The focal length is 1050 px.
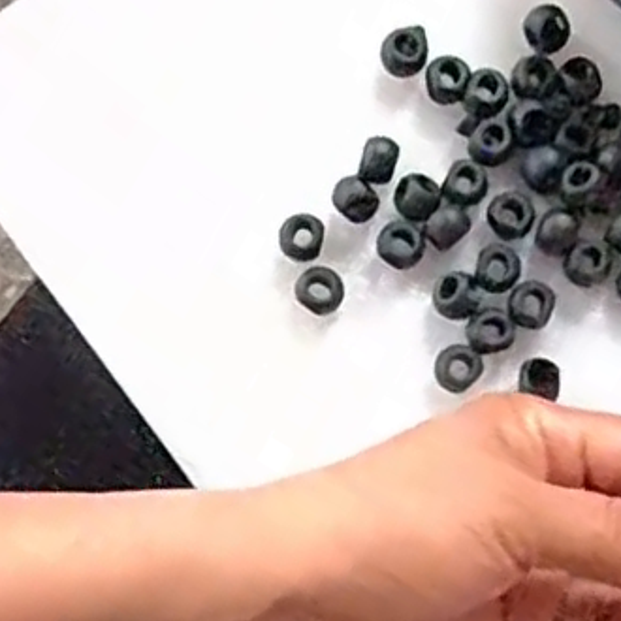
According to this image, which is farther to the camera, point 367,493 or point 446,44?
point 446,44

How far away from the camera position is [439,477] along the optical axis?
267mm

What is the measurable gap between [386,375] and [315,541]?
9.7 centimetres

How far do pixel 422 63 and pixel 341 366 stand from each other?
0.106 metres

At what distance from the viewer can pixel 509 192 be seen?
0.349m

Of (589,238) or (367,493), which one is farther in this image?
(589,238)

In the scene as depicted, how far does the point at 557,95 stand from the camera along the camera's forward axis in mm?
355

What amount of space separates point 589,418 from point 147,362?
0.145 metres

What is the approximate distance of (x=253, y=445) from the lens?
34.5 cm

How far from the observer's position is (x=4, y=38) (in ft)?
1.151

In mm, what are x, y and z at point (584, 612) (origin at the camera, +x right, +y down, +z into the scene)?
(79, 88, 297)

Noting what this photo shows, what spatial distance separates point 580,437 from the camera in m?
0.283

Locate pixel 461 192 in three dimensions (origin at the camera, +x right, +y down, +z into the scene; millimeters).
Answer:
(50, -39, 349)

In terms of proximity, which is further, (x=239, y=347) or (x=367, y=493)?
(x=239, y=347)

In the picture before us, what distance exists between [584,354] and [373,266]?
0.076 metres

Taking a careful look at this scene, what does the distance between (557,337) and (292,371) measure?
8.9 centimetres

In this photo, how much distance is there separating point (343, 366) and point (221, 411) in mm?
43

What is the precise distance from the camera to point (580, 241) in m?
0.345

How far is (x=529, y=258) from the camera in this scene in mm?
349

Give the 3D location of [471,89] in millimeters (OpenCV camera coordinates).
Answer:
(54, -74, 357)

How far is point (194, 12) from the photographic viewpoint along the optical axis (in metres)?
0.360
